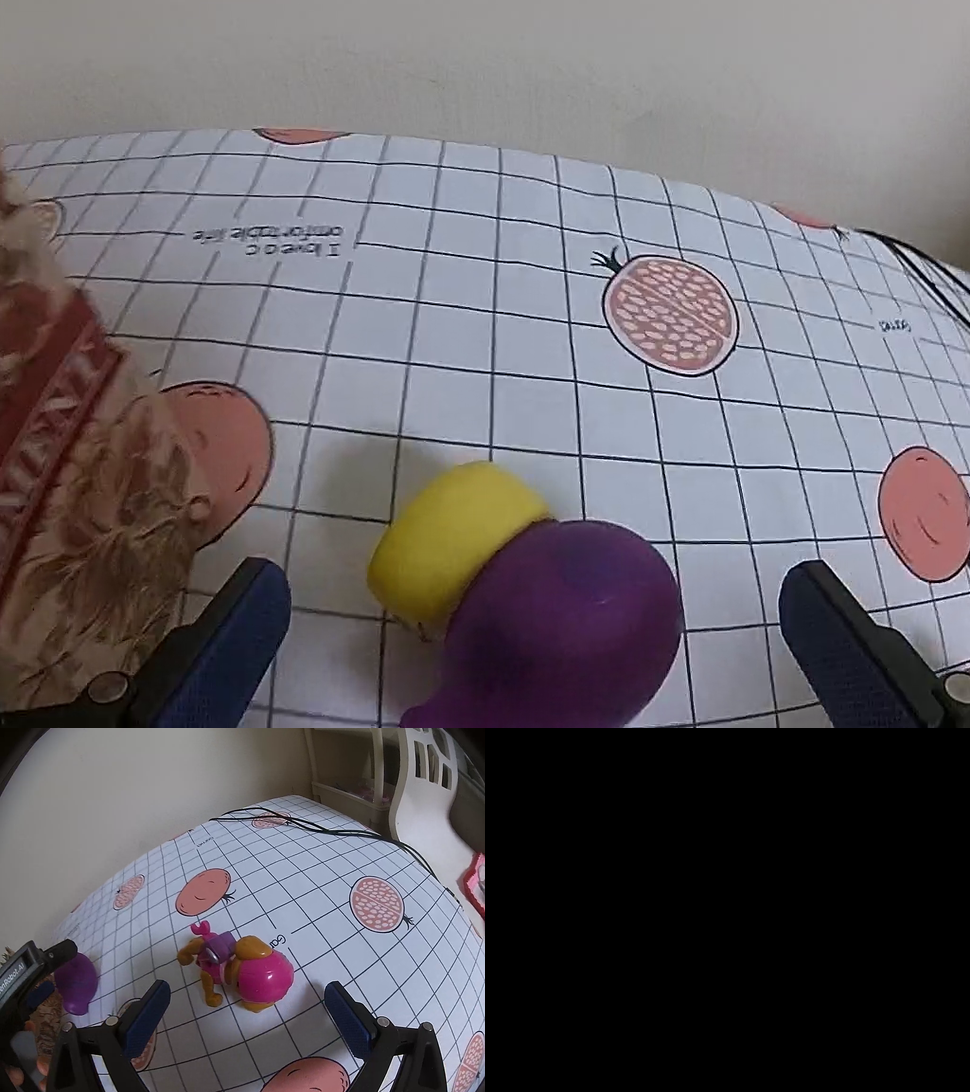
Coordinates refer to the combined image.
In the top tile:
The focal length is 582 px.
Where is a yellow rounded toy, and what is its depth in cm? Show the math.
Position in the image: (452, 539)
Edges: (412, 502), (481, 570)
Size in the image = sqrt((481 - 412)^2 + (570 - 502)^2) = 97 px
Real size ≈ 2.1 cm
Distance = focal length * real size / size in the image = 582 * 2.1 / 97 = 12.6 cm
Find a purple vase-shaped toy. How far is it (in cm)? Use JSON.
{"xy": [557, 638], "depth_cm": 10.2}
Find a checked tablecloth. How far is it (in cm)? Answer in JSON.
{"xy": [495, 315], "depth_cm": 21.8}
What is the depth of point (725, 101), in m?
0.299
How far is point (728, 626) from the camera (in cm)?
16.4
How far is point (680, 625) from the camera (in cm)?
11.5
